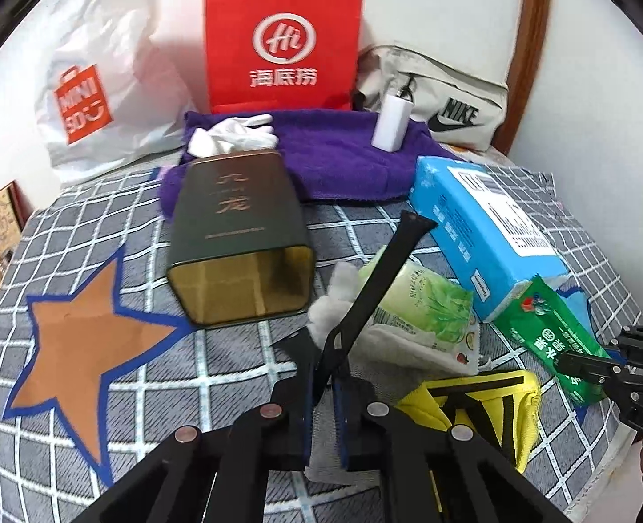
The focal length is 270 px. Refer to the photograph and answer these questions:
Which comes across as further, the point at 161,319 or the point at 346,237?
the point at 346,237

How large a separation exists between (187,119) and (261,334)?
315 mm

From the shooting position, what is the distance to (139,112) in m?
0.25

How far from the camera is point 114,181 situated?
275 millimetres

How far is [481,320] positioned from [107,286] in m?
0.30

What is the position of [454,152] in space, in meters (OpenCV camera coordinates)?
(0.243, -0.207, 0.436)

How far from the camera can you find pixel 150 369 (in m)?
0.14

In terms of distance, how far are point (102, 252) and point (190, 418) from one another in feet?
0.60

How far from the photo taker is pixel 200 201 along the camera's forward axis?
151mm

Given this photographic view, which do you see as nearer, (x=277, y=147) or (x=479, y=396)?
(x=479, y=396)

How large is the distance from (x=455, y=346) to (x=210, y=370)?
14.3 cm

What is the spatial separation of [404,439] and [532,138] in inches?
31.91

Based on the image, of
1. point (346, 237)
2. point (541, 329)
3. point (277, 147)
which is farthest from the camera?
point (277, 147)

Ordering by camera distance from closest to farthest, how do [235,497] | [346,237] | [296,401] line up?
[235,497] < [296,401] < [346,237]

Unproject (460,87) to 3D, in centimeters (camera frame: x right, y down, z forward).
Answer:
(25.5, -33.2, 38.5)

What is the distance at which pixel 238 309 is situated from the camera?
0.16 meters

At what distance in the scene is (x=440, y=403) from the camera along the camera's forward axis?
4.58 inches

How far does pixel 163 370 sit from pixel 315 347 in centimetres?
9.6

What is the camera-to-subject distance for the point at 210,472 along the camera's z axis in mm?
55

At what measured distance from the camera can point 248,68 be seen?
31.6 cm

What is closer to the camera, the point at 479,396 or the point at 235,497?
the point at 235,497

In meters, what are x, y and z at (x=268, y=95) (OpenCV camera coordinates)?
(-0.079, -0.254, 0.355)

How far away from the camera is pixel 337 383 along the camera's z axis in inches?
3.46
